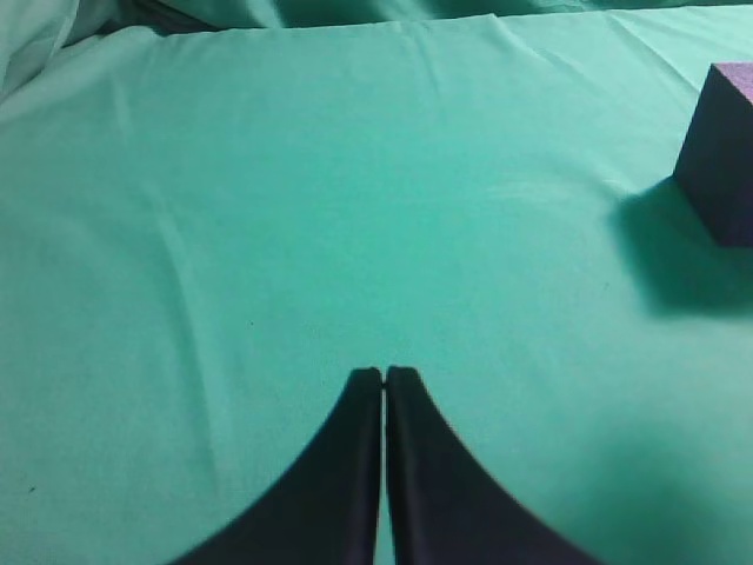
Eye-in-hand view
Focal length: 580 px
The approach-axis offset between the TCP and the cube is 23 cm.
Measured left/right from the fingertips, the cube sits 19 cm right.
